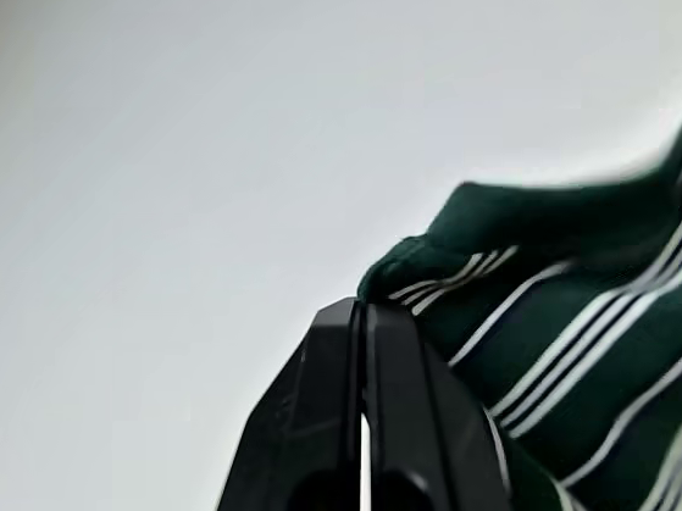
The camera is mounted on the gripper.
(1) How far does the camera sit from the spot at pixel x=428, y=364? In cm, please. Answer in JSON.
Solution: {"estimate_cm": 6.4}
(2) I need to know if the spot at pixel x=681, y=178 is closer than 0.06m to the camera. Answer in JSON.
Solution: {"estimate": false}
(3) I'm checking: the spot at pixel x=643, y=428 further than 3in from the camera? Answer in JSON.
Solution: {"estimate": true}
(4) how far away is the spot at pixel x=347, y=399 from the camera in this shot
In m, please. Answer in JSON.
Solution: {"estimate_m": 0.060}
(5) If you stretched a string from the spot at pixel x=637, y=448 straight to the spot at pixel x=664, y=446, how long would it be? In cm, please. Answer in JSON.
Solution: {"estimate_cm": 0.9}
